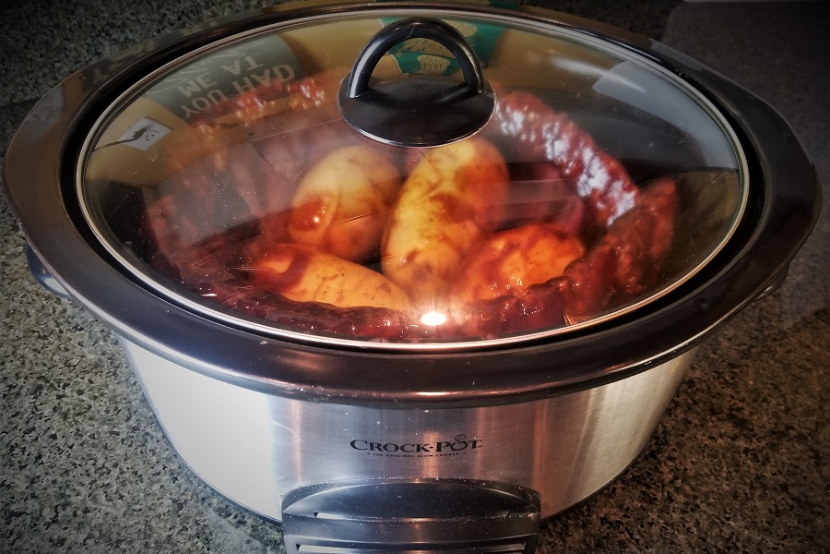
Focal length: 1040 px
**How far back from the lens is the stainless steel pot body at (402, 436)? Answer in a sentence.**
The distance between the lens and the stainless steel pot body at (402, 436) is 17.6 in.

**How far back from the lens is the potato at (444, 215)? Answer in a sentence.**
The distance between the lens and the potato at (444, 215) is 19.6 in.

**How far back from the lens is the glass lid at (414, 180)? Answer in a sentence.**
The distance between the lens and the glass lid at (414, 180) is 19.9 in.

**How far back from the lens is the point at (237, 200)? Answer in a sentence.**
The distance between the lens and the point at (237, 200) is 19.8 in.

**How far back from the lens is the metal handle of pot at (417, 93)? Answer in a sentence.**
The distance between the lens and the metal handle of pot at (417, 93) is 20.7 in.

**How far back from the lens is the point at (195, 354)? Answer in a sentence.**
The distance between the lens and the point at (195, 354) is 16.2 in.

